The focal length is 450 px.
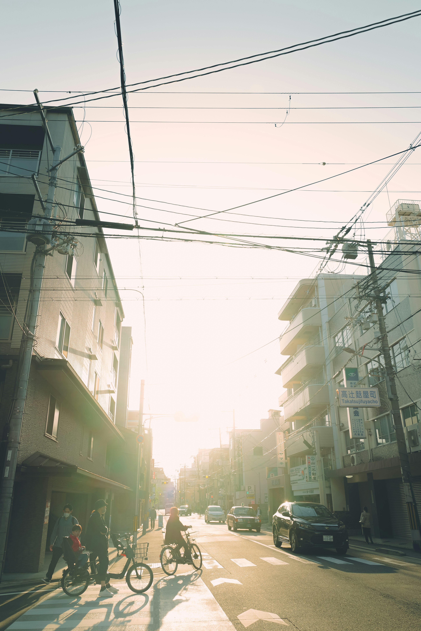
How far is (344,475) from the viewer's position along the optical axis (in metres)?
26.7

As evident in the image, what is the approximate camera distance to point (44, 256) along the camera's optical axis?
12.0 m

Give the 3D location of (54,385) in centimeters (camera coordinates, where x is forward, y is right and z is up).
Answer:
(1619, -560, -252)

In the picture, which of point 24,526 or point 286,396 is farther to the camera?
point 286,396

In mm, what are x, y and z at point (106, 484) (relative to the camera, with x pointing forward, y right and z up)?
(21000, -4863, -7857)

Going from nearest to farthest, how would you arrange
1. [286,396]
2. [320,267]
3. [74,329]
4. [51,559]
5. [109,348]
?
1. [51,559]
2. [320,267]
3. [74,329]
4. [109,348]
5. [286,396]

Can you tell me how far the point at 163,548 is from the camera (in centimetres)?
1112

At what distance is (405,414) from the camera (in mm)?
21141

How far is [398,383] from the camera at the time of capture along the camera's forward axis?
2177 centimetres

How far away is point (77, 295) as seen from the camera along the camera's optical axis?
786 inches

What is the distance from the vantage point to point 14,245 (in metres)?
16.3

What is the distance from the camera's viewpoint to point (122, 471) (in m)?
36.5

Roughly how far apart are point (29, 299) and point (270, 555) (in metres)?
11.1

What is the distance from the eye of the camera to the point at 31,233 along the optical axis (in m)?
12.2

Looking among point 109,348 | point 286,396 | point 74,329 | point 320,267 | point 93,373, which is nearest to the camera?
point 320,267

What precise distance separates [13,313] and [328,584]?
446 inches

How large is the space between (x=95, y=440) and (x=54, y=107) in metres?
20.9

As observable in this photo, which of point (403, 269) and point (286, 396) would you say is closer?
point (403, 269)

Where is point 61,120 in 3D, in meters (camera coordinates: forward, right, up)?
(17.78, -5.87, 7.69)

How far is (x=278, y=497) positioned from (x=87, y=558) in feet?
128

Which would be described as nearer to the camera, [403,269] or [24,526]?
[24,526]

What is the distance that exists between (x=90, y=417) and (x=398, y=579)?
51.9 ft

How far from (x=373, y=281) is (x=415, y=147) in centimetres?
1207
